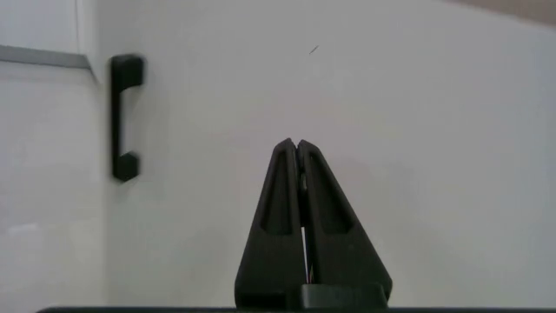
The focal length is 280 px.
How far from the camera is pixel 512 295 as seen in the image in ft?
0.662

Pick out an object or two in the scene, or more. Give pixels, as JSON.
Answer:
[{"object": "door", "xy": [392, 103]}, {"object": "handle", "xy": [115, 118]}]

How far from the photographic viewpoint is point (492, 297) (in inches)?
8.29
